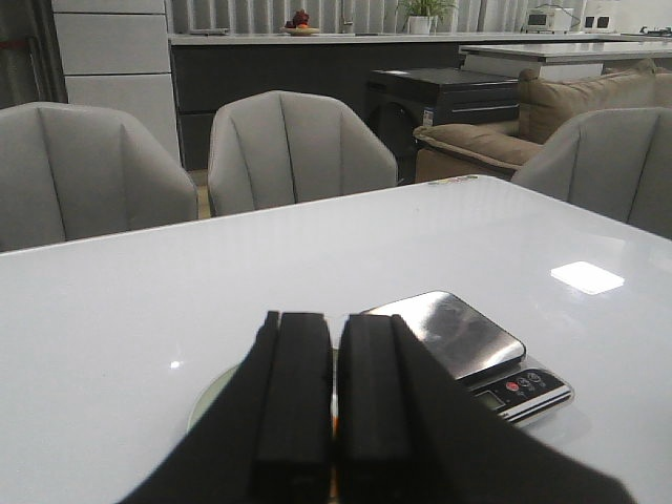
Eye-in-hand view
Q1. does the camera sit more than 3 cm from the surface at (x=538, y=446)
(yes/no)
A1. yes

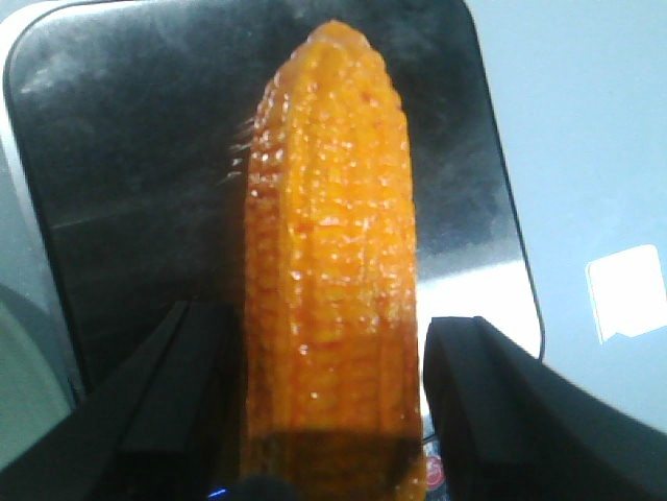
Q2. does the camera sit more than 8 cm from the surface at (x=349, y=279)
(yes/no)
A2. yes

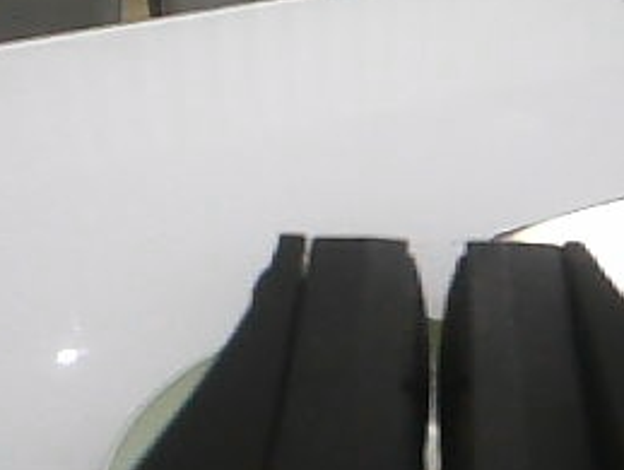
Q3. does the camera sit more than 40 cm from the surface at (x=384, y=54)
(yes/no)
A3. yes

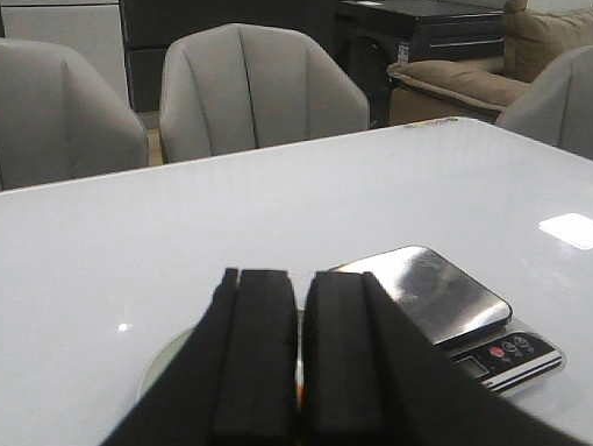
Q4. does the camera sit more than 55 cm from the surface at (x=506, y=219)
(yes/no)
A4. yes

